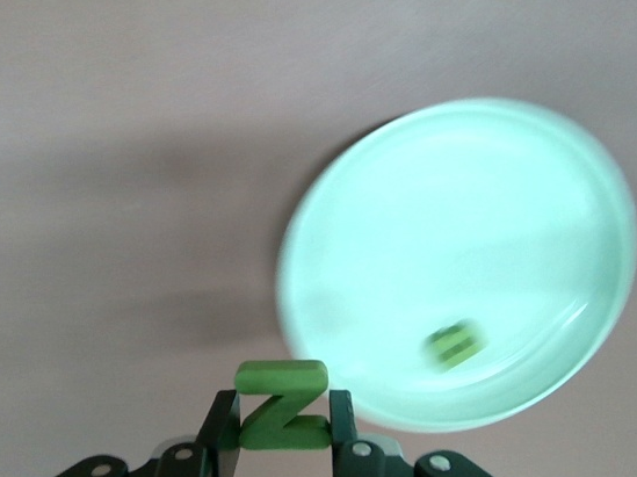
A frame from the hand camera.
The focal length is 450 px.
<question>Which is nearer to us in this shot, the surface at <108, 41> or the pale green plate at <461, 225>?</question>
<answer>the surface at <108, 41></answer>
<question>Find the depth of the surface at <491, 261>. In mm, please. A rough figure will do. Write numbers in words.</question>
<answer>two hundred seventy-five millimetres</answer>
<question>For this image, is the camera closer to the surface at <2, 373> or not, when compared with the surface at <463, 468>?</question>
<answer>no</answer>
